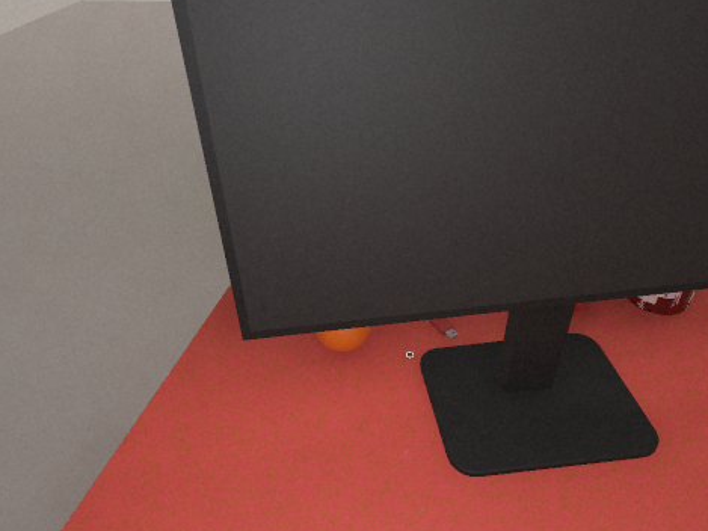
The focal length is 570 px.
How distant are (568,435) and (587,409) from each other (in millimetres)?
44

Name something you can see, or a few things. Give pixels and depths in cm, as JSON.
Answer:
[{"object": "monitor", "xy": [491, 121], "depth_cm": 42.9}]

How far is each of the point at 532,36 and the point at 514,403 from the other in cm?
40.6

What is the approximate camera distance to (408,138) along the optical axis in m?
0.427

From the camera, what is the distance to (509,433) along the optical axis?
61.9 cm

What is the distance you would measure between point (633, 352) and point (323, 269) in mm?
437

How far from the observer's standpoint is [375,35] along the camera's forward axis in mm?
375

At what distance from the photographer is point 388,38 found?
378mm

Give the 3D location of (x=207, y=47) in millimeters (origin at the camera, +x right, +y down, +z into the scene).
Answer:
(-97, -144, 363)

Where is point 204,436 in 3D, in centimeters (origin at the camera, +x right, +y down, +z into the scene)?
(-16.8, 19.2, 63.1)

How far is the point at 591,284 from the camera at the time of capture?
21.77 inches

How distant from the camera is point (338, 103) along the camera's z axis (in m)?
0.401

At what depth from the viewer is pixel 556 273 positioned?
538 mm

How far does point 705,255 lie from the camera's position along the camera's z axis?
0.550m

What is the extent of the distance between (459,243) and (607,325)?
1.169 ft

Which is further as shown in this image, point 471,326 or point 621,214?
point 471,326
